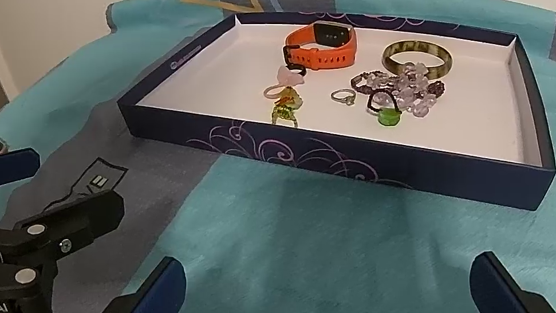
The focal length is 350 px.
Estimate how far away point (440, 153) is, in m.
0.166
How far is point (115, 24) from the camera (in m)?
0.514
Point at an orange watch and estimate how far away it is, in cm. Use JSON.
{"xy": [334, 35], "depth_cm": 32.0}
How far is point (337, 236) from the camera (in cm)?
17.4
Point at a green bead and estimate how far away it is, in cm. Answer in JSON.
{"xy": [388, 118], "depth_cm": 22.9}
